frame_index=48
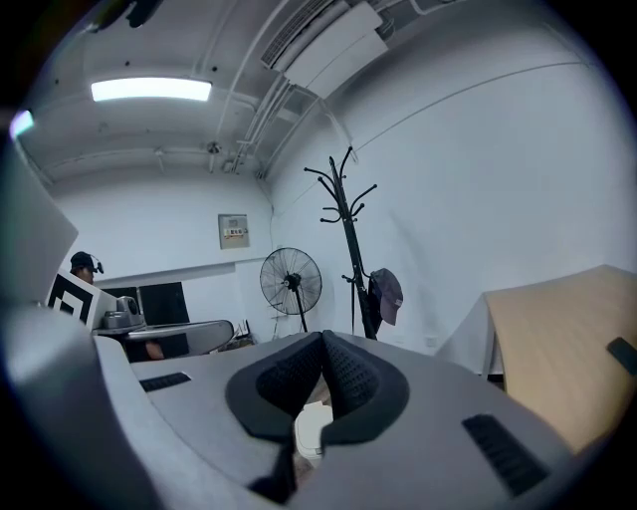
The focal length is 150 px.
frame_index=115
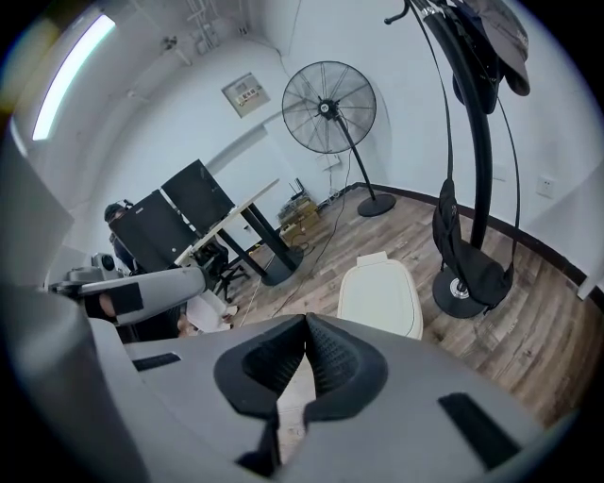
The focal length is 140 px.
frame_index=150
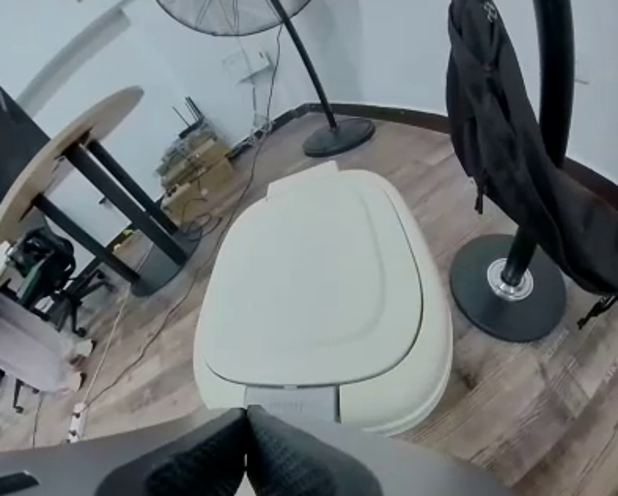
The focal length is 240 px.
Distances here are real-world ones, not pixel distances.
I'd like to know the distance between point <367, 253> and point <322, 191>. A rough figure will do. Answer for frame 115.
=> 5 feet
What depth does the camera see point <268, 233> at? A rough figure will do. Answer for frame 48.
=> 9 feet
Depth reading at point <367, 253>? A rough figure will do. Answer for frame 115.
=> 4 feet
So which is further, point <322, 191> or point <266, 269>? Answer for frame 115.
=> Point <322, 191>
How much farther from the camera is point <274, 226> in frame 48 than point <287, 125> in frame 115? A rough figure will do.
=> 6 feet
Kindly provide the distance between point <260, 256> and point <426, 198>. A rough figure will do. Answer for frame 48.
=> 8 feet
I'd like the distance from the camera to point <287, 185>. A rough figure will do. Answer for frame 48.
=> 8 feet
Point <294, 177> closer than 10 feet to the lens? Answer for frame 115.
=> Yes
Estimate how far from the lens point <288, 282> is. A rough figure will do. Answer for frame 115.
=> 5 feet
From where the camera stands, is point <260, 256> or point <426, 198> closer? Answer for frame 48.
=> Point <426, 198>
